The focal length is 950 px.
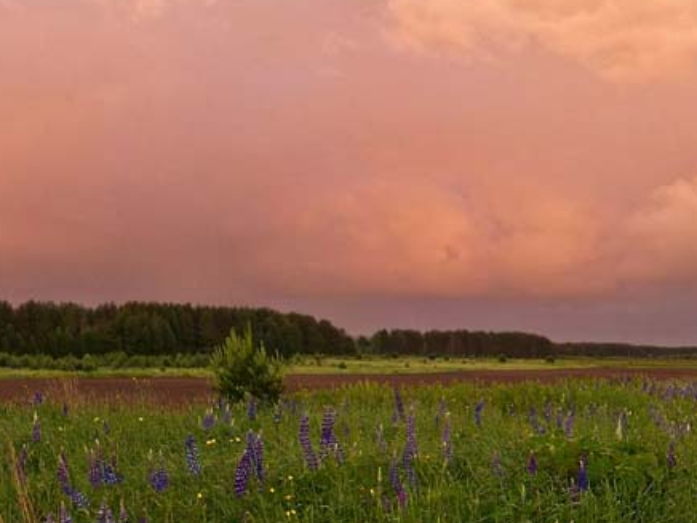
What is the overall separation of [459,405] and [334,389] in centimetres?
604

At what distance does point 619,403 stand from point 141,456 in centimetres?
1804

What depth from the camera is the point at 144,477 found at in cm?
1110

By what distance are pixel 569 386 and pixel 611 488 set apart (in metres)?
24.2

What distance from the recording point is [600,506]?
32.8ft

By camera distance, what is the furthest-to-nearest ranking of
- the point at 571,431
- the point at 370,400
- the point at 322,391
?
the point at 322,391
the point at 370,400
the point at 571,431

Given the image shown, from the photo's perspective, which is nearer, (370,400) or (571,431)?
(571,431)

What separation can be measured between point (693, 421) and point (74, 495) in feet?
45.4

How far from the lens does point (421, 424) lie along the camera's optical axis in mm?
16680

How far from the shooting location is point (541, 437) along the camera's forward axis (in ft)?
40.6

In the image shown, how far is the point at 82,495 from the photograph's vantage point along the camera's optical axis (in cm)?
975

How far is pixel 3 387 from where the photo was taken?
4117 cm

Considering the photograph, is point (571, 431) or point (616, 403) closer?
point (571, 431)

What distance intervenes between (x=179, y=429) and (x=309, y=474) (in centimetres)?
771

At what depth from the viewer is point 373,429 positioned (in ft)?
49.7

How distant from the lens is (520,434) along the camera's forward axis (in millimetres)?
13569

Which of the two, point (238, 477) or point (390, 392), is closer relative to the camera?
point (238, 477)

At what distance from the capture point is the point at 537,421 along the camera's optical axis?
17088 millimetres

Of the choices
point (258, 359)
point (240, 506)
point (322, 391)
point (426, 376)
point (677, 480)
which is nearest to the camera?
point (240, 506)

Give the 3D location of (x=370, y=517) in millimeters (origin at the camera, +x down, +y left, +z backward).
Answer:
(2358, -226, -8906)

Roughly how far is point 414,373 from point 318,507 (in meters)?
62.4

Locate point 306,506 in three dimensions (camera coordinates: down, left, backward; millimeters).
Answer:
(2302, 370, -9140)

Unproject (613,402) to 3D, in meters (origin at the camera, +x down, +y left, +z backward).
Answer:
(4.31, -8.12, -28.69)
